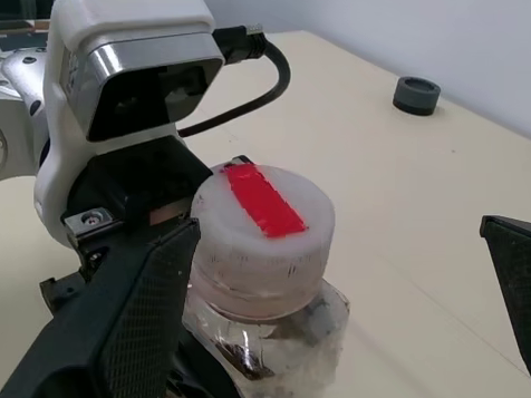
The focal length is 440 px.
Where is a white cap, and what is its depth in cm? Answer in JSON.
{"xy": [254, 274], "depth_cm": 11.9}
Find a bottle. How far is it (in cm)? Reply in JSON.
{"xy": [262, 308], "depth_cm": 12.7}
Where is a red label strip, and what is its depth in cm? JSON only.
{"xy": [277, 219], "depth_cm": 12.6}
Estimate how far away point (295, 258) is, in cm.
11.8
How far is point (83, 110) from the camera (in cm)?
14.0
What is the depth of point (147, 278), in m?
0.073
